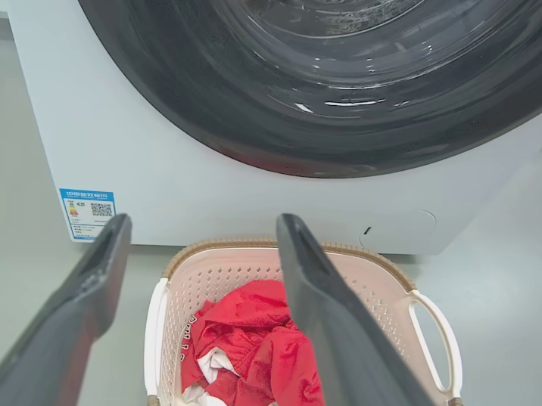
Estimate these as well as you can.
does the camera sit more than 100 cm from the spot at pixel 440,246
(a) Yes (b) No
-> b
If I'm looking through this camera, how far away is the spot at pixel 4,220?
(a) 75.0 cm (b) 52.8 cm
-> b
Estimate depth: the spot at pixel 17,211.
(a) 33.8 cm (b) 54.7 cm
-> b
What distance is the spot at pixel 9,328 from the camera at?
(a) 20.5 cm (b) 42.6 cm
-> b
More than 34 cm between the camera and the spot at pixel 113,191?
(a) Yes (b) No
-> a
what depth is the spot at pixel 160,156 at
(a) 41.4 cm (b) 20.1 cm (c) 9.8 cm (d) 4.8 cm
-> a
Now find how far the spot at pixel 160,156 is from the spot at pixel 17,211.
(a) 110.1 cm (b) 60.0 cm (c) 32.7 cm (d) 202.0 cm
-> c
